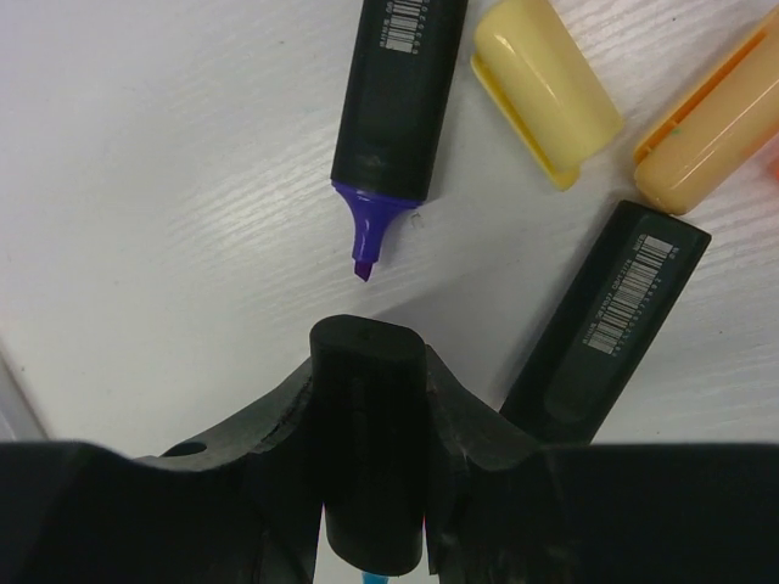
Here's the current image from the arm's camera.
**Question:** Would moving the gripper 8 cm in its pointing direction leave it still before the purple-capped black highlighter at (407, 45)? (yes/no)
**Answer:** no

**Question:** Which side of the fingers is the yellow highlighter at (531, 67) on, and how far over? I need it in centimeters.
**Answer:** 3.6 cm right.

**Question:** How far do the arm's fingertips sit from the black cylindrical highlighter barrel at (369, 376)? I need it in centimeters.
**Answer:** It measures 4.9 cm.

**Question:** What lateral offset do the fingertips have to make up to be aligned with the purple-capped black highlighter at (407, 45)? I need it in centimeters.
**Answer:** Should be 0.9 cm right.

